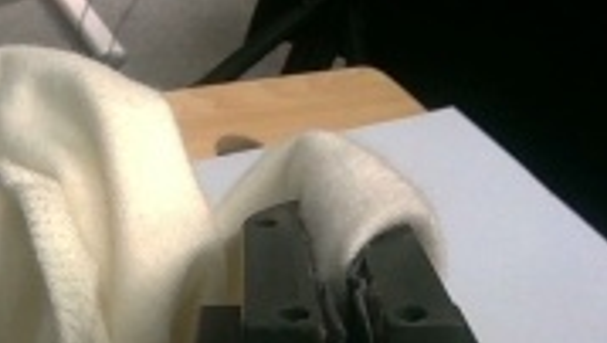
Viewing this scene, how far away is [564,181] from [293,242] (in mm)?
1177

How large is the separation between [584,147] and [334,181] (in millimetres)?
1138

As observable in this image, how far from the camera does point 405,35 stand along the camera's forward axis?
149.0cm

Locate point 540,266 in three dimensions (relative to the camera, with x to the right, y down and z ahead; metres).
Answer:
(0.182, 0.074, 0.578)

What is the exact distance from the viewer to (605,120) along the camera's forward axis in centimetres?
114.0

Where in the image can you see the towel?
(42, 225)

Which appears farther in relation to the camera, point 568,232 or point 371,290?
point 568,232

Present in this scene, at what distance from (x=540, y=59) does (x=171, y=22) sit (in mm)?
1028

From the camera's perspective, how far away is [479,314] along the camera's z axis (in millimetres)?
503

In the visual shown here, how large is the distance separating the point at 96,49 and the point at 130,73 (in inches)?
3.56

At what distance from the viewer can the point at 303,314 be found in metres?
0.08

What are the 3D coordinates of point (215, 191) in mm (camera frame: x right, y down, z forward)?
(-59, 14, 488)

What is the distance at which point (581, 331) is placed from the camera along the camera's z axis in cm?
53.5

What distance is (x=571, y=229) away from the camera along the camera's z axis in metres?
0.64

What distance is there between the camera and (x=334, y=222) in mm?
105

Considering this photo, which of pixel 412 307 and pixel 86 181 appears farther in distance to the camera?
pixel 86 181

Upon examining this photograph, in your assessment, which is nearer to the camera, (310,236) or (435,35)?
(310,236)

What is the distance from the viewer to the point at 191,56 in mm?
1847
